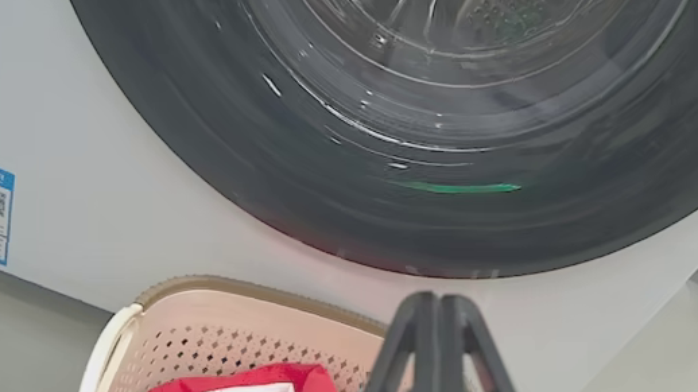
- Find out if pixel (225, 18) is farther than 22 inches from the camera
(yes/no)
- no
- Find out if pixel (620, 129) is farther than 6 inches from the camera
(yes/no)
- yes
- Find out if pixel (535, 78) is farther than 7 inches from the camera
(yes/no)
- yes
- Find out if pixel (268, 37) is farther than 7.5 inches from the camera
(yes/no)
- yes
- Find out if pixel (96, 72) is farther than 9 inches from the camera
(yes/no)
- yes
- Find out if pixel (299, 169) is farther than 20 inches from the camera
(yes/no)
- no
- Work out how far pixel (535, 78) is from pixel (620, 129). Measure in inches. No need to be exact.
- 2 inches
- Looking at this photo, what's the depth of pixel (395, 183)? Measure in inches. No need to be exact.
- 16 inches
